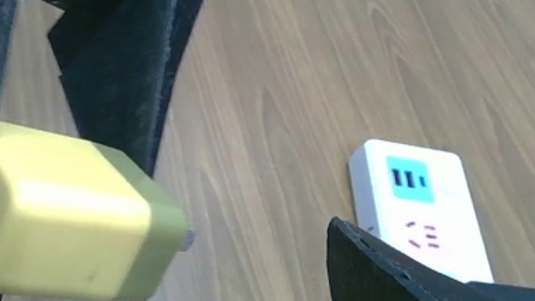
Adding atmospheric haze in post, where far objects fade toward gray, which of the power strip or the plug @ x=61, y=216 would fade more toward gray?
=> the power strip
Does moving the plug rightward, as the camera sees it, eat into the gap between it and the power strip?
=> yes
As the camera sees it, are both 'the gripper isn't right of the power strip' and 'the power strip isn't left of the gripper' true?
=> yes
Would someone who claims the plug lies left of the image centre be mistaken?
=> no
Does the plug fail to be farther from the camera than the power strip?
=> yes
